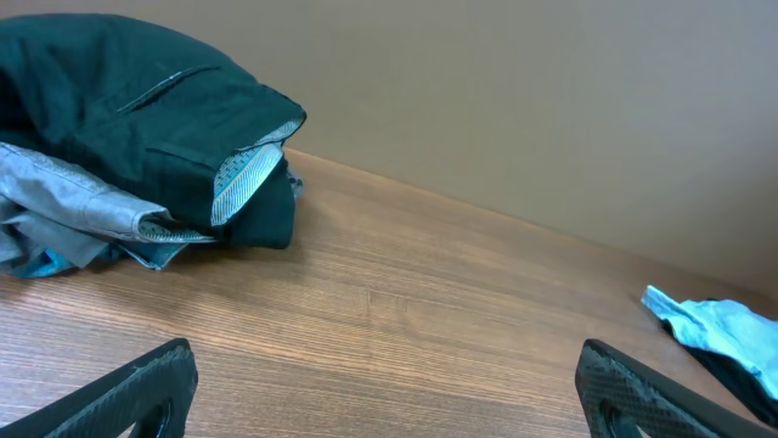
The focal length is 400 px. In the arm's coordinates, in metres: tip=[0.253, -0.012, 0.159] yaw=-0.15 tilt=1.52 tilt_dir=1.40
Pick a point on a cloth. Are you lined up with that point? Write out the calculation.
Cloth: pixel (128, 101)
Going straight down, the gripper lands: below the picture
Error right in the picture ≈ -0.191 m
Error up in the picture ≈ 0.237 m
Picture right, in the arm's axes = (cos(yaw), sin(yaw)) = (cos(-0.15), sin(-0.15)) = (0.989, -0.149)
Picture up, in the arm's axes = (-sin(yaw), cos(yaw)) = (0.149, 0.989)
Move = error right × picture right + error up × picture up = -0.191 × (0.989, -0.149) + 0.237 × (0.149, 0.989) = (-0.154, 0.263) m
Goal = tip + move = (0.253, -0.012) + (-0.154, 0.263) = (0.099, 0.251) m
Length of the move = √((-0.154)² + 0.263²) = 0.305 m
Lined up (within 0.02 m)? 0.305 ≥ 0.02, so no
